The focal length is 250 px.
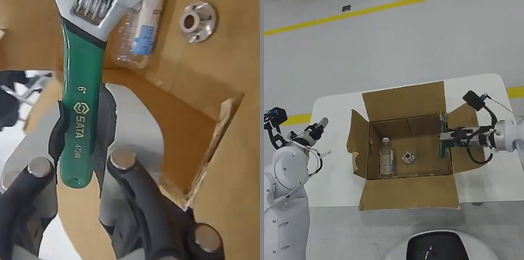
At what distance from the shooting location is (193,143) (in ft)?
0.990

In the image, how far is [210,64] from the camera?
351 millimetres

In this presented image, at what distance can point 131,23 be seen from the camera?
0.383 m

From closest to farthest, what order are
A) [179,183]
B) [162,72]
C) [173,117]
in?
[179,183] < [173,117] < [162,72]

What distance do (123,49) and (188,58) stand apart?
105mm

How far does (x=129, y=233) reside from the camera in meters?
0.083

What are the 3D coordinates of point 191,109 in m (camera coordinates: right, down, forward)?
(0.087, -0.029, 0.377)

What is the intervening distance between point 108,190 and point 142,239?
2.3cm

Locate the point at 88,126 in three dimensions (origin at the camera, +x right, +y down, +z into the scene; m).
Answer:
(-0.022, -0.001, 0.126)

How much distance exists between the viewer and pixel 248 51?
0.309 m

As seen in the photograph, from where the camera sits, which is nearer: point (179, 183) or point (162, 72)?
point (179, 183)

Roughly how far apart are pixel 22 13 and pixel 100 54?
29.5 centimetres

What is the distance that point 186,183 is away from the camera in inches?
9.43

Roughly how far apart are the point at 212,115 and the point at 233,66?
0.238ft

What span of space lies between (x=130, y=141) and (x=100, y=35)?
0.153ft

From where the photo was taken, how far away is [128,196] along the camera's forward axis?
0.082 m

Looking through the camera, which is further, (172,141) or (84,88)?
(172,141)

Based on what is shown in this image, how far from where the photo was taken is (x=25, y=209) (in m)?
0.073

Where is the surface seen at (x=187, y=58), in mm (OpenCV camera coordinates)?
(84, -107, 380)

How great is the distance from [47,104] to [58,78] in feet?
0.155

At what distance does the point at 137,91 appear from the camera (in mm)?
400

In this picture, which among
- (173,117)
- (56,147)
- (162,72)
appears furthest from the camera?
(162,72)

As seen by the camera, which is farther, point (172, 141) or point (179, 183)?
point (172, 141)
